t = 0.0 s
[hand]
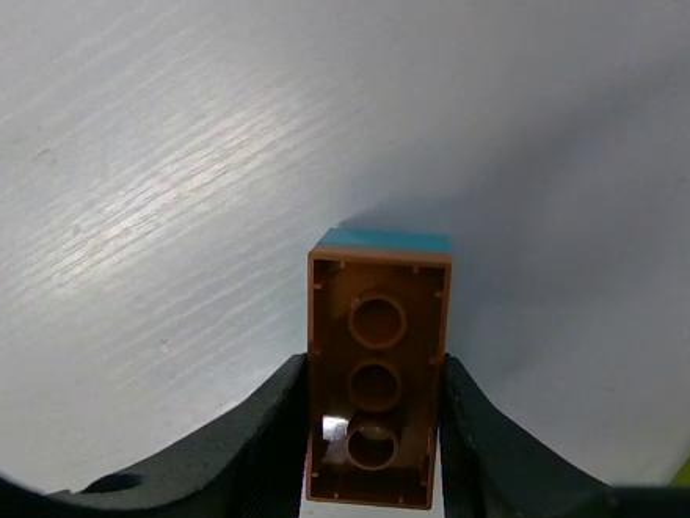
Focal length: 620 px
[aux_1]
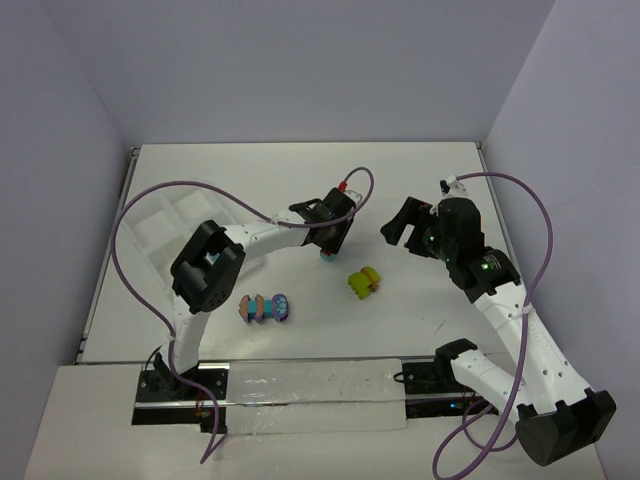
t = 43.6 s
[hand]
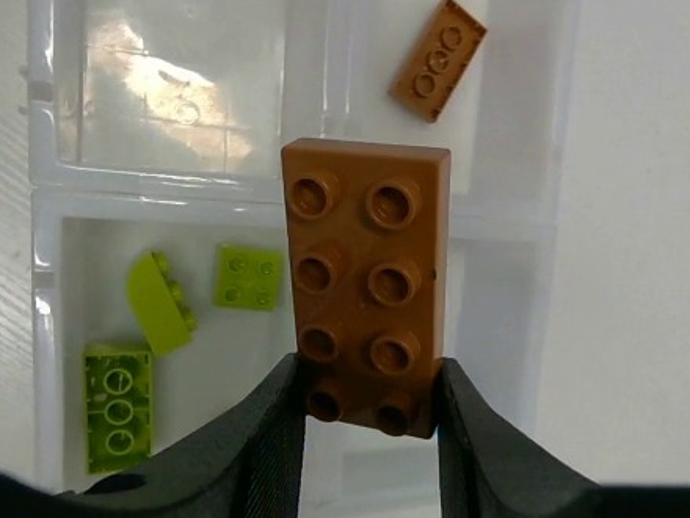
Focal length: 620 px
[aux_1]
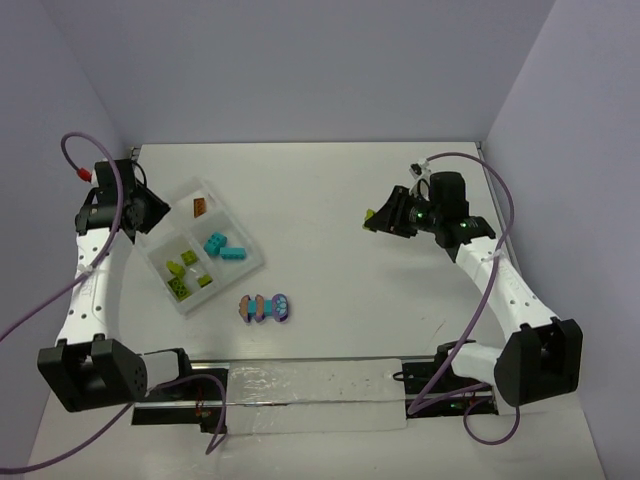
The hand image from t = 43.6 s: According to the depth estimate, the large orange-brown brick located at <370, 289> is 12.0 cm from the camera.
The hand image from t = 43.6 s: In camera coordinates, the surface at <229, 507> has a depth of 7.8 cm.
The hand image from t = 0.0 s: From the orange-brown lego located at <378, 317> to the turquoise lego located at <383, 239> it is 2.4 cm.
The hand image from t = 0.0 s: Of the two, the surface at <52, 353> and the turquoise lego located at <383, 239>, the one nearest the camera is the turquoise lego located at <383, 239>.
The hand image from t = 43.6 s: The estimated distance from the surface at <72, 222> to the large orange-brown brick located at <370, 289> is 17.2 cm.
